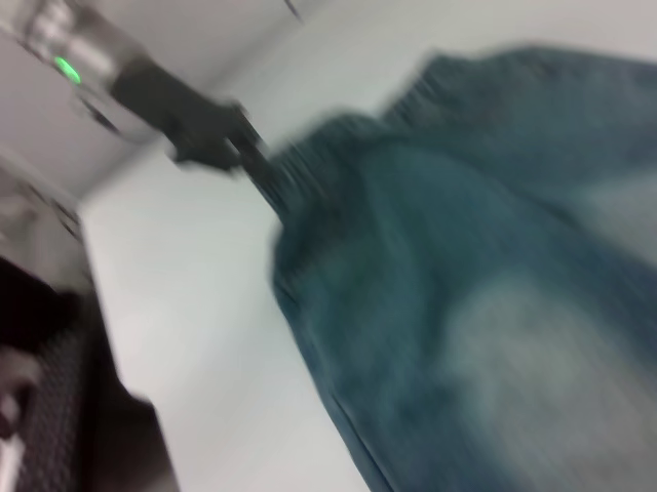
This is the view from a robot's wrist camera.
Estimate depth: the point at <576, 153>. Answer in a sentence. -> It's about 429 mm away.
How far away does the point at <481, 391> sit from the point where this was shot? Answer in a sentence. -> It's 360 mm away.
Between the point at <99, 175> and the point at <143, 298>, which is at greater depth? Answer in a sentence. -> I think the point at <99, 175>.
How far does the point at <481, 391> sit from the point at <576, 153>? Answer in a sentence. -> That's roughly 182 mm.
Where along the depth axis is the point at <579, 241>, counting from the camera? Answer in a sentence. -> It's roughly 382 mm from the lens.
